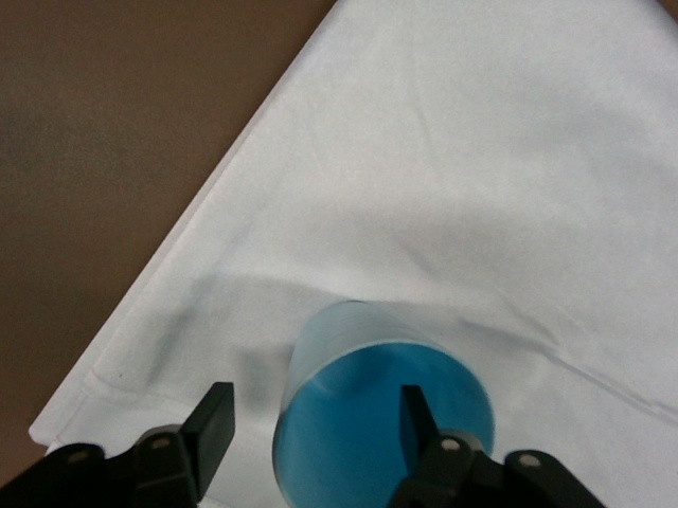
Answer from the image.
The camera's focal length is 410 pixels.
### Check whether the point at column 171, row 467 lies at a greater depth than the cup at column 381, row 424.
no

### Tell me: the point at column 574, row 385 or the point at column 284, row 405, which is nearer the camera?
the point at column 284, row 405

### Looking at this photo, is the point at column 455, row 366 farther from the camera than the point at column 548, row 110?
no

